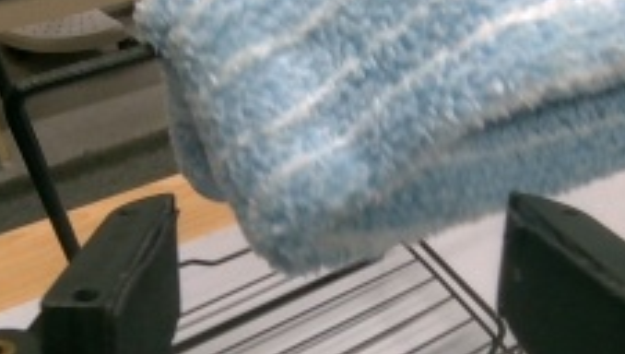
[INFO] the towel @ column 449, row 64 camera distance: 130 mm
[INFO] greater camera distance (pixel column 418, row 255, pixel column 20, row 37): pixel column 20, row 37
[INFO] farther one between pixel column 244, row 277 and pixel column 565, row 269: pixel column 244, row 277
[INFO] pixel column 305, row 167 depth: 130 mm
